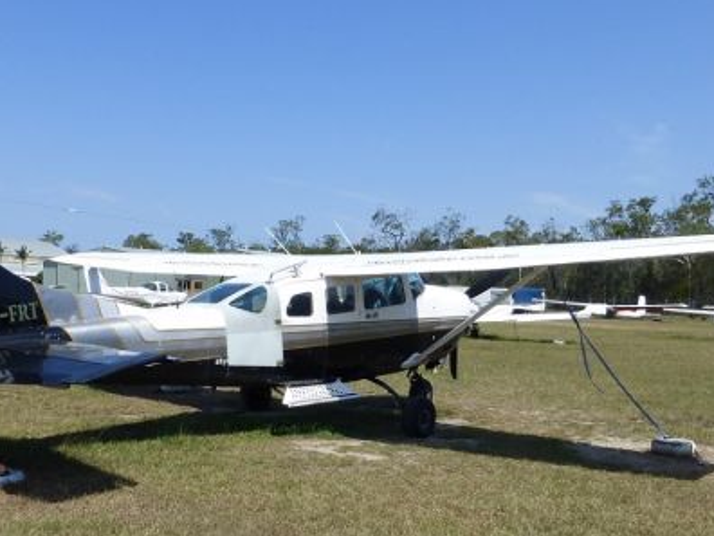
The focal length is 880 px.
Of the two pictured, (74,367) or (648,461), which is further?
(648,461)

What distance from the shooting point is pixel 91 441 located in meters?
9.62

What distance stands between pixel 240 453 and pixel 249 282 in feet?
7.30

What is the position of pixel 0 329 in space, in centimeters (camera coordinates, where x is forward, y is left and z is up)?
(802, 327, -56)

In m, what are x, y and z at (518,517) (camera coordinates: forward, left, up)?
(7.09, -1.28, -1.98)

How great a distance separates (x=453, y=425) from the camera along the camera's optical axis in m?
11.8

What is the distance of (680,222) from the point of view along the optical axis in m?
77.0

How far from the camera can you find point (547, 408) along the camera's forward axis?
13556mm

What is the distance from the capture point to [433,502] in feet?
24.6

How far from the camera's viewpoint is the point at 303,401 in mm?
10758

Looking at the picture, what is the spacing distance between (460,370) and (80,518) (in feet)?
40.9

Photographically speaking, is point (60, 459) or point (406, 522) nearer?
point (406, 522)

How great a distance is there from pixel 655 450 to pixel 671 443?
207 millimetres

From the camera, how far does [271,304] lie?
10.4m

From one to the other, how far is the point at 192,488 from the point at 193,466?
33.4 inches

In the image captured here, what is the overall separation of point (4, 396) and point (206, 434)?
4.00 m

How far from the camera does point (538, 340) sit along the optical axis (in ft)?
96.2

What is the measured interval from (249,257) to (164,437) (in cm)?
534

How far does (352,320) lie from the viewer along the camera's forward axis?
10981mm

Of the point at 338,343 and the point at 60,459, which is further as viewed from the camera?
the point at 338,343

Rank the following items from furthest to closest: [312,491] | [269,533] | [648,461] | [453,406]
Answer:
[453,406], [648,461], [312,491], [269,533]

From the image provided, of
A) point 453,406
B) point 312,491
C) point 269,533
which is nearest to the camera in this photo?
point 269,533

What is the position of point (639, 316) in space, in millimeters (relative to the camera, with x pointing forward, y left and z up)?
(55512, -17558, -3030)
